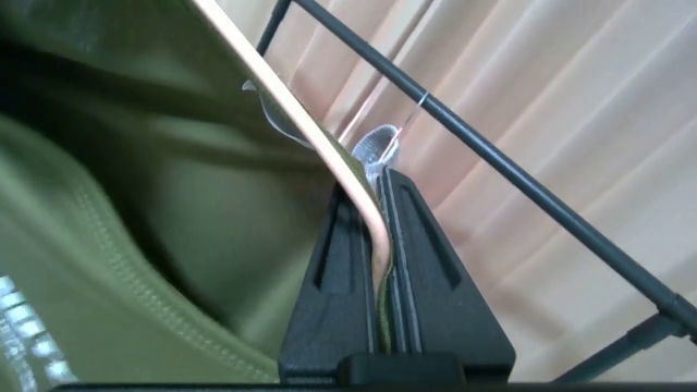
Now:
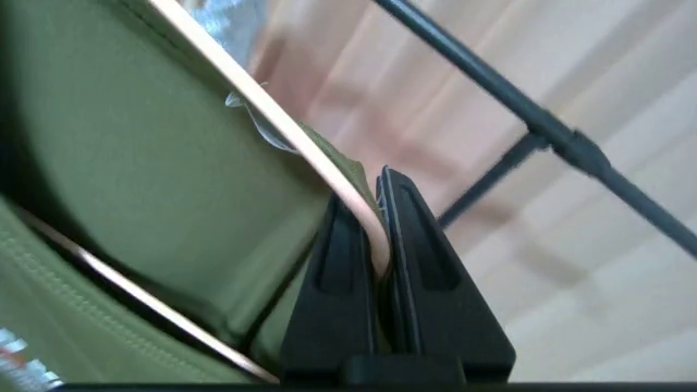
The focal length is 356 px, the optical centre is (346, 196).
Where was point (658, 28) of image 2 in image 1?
out of view
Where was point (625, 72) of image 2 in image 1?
out of view
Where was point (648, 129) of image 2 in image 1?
out of view
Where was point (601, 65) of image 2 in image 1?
out of view
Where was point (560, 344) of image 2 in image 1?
out of view
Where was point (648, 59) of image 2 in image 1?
out of view
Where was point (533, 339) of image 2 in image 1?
out of view
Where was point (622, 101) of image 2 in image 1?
out of view
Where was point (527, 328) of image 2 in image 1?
out of view
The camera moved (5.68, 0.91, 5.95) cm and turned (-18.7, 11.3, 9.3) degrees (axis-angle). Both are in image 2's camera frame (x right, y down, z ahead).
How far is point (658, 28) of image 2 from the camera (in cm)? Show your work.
Same point in image 1: out of view, so can't triangulate
Depth ≈ 41.2 cm
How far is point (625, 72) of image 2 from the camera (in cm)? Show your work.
Same point in image 1: out of view, so can't triangulate
Depth ≈ 44.7 cm
